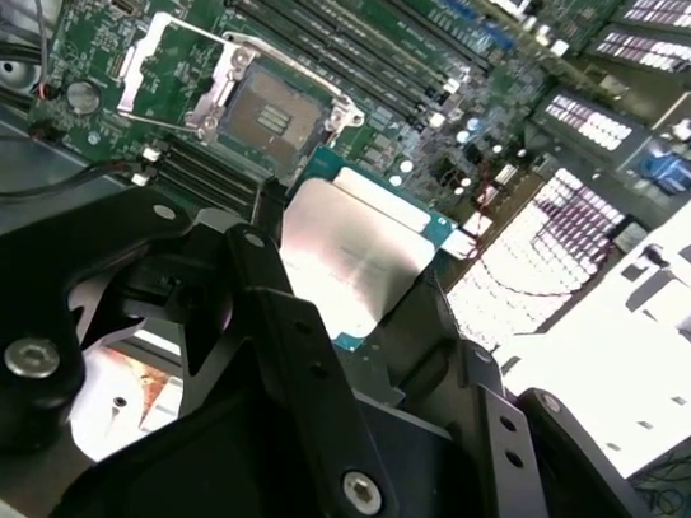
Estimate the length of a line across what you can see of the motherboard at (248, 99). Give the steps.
Real size ≈ 31.5 cm
Edge pixels: (42, 99), (538, 99)
Size in pixels = 538 − 42 = 496 px
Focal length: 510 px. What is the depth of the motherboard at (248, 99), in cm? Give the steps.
Depth = focal length × real size / size in pixels = 510 × 31.5 / 496 = 32.4 cm
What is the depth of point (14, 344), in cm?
6.7
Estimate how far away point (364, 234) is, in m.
0.146
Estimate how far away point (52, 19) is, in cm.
30.0
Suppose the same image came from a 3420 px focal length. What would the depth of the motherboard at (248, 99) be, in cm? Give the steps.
Depth = focal length × real size / size in pixels = 3420 × 31.5 / 496 = 217.2 cm
